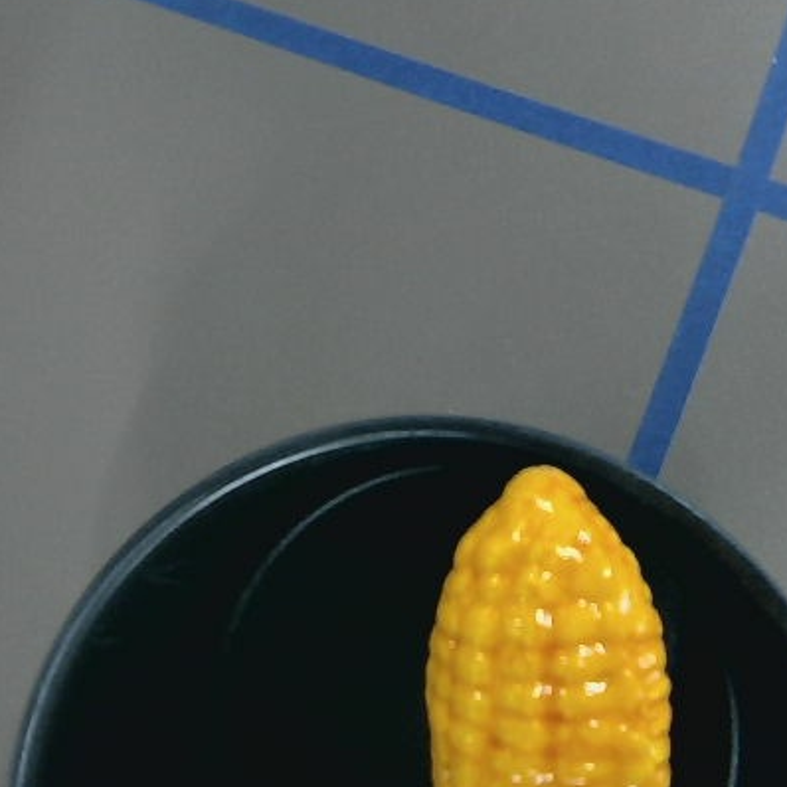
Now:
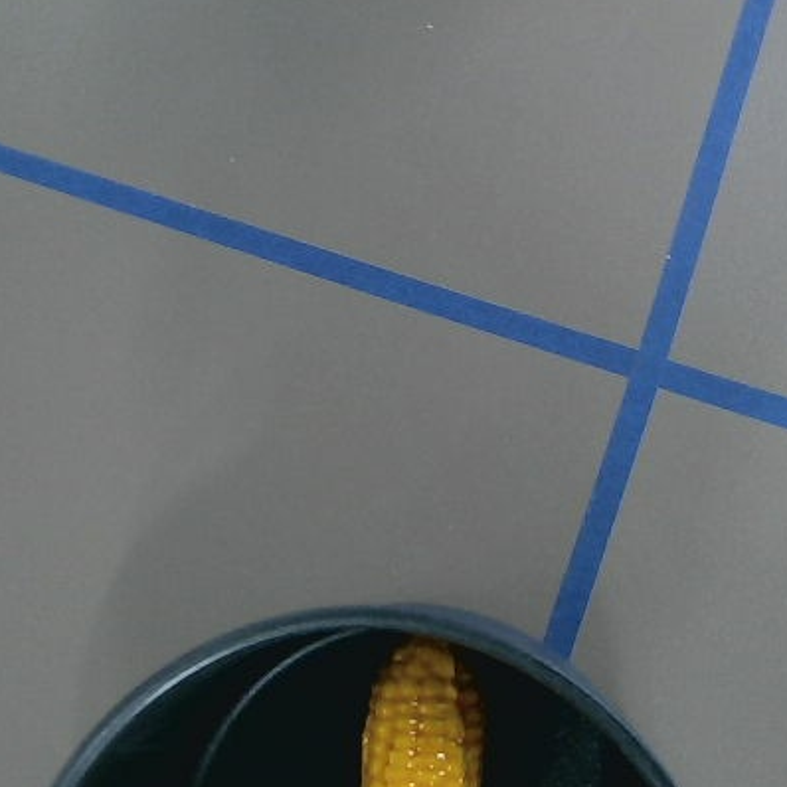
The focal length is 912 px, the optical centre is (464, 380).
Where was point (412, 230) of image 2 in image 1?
[476, 25]
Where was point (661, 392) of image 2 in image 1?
[760, 216]
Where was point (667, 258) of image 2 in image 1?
[772, 62]
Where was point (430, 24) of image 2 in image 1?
out of view
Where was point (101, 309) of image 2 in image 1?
[116, 111]
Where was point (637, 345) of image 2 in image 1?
[734, 161]
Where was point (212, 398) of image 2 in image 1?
[244, 214]
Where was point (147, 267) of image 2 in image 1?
[168, 64]
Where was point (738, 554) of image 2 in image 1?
out of view
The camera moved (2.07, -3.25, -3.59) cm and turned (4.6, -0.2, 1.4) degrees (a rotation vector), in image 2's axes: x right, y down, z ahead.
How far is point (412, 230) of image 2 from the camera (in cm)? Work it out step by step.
In image 1: (476, 25)
Lens distortion: small
Without the rotation = (476, 25) rotated by (-4.6, 0.2, -1.4) degrees = (471, 107)
Shift in y = 107 - 230 = -123 px
Pixels from centre = 107 - 380 = -273 px
Depth = (focal length · move down - pixels from centre · move ahead) / shift = (912 · (-3.25) - (-273) · (-3.59)) / (-123) = (-2964 - 980.07) / (-123) = -3944.07 / (-123) = 32.1 cm
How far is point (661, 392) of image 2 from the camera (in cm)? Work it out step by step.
In image 1: (760, 216)
Lens distortion: small
Without the rotation = (760, 216) rotated by (-4.6, 0.2, -1.4) degrees = (757, 283)
Shift in y = 283 - 392 = -109 px
Pixels from centre = 283 - 380 = -97 px
Depth = (focal length · move down - pixels from centre · move ahead) / shift = (912 · (-3.25) - (-97) · (-3.59)) / (-109) = (-2964 - 348.23) / (-109) = -3312.23 / (-109) = 30.4 cm
